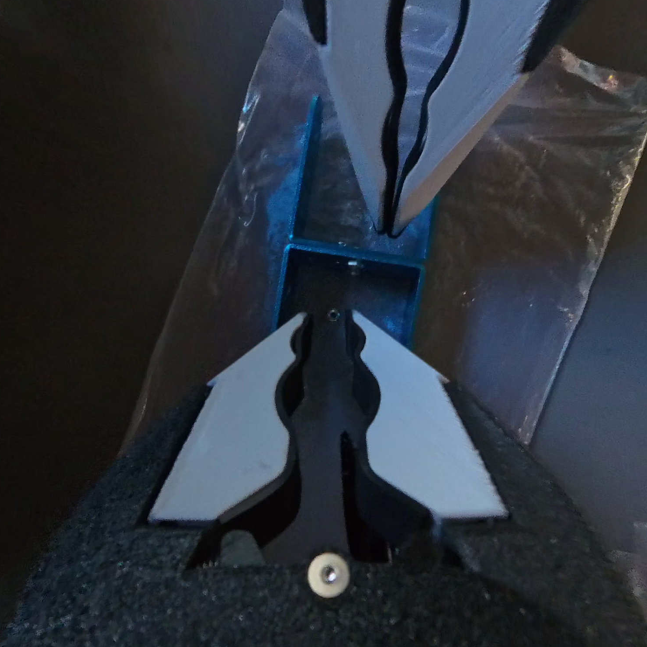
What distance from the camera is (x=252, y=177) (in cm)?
17.4

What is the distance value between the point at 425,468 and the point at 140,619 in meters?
0.052

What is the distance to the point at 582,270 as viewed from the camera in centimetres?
15.8

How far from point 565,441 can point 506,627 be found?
14.0 centimetres

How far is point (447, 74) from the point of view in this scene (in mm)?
104

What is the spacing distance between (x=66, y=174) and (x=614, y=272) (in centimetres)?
26.1

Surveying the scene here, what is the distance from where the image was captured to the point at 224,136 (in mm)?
177

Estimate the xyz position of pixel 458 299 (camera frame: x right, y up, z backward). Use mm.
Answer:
(62, 10, -162)

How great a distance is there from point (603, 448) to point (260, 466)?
162 mm

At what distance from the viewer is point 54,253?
0.178m

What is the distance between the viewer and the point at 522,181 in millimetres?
164

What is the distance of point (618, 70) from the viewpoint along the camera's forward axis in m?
0.164

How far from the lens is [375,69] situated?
110 millimetres

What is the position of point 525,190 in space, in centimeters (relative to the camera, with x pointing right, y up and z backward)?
(9.2, 6.0, -16.3)

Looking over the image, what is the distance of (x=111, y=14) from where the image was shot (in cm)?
18.6

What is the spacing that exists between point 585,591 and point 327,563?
3.9 cm

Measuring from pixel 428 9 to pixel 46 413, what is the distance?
0.262 m

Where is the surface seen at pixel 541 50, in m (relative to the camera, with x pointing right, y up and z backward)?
(0.057, 0.070, -0.096)
